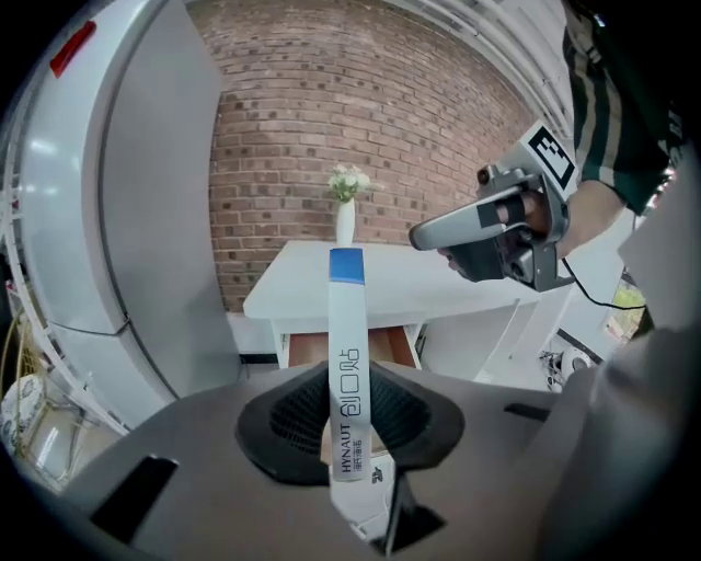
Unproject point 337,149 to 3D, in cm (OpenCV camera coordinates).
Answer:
(-4.7, -60.2, 64.2)

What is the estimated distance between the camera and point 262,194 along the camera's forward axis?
64.3 centimetres

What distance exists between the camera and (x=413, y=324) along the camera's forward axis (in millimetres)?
393

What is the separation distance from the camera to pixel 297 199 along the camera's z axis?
69.4 centimetres

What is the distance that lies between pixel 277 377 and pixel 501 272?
238 mm

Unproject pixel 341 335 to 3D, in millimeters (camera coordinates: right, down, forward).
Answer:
(-4, 35, 101)

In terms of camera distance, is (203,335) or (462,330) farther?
(462,330)

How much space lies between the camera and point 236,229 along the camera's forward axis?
26.35 inches

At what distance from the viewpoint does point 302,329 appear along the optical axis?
30.5cm

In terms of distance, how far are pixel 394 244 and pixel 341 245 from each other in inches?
13.55

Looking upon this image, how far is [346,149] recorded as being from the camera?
65.0 cm

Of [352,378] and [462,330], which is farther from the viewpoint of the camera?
[462,330]

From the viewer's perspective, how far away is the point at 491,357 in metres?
0.621

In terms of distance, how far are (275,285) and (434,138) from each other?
110.2 cm

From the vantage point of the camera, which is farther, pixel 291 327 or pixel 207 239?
pixel 207 239

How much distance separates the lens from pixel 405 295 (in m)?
0.318

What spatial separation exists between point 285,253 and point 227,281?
0.481m

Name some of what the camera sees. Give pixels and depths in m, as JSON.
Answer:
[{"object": "open wooden drawer", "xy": [386, 341], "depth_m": 0.473}, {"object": "white table", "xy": [439, 289], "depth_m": 0.362}]
